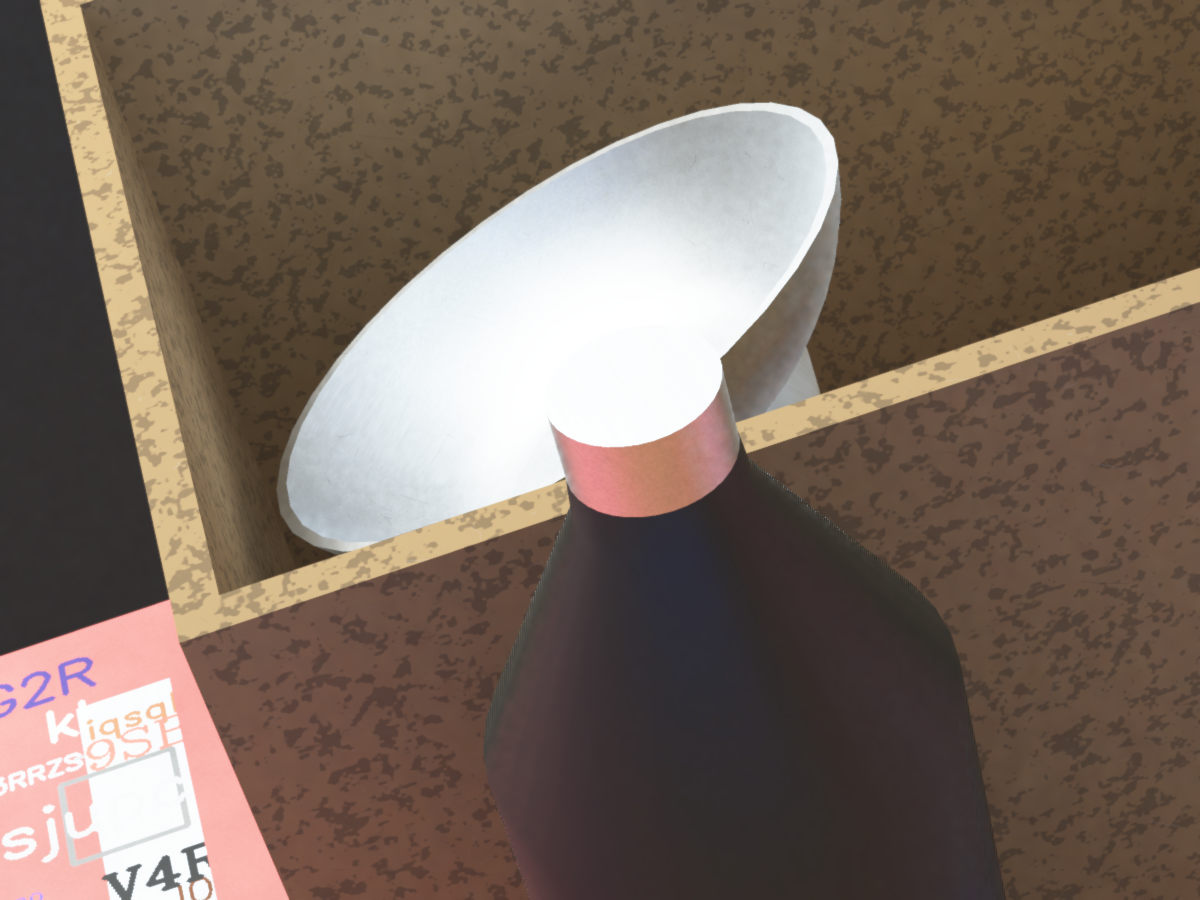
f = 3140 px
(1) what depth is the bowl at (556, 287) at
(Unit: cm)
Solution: 82.9
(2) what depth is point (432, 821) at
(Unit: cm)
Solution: 67.8
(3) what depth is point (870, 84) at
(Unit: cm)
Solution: 89.7
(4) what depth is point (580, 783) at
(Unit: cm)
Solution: 54.0
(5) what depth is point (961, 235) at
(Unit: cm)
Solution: 93.9
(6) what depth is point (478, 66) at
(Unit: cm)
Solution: 86.1
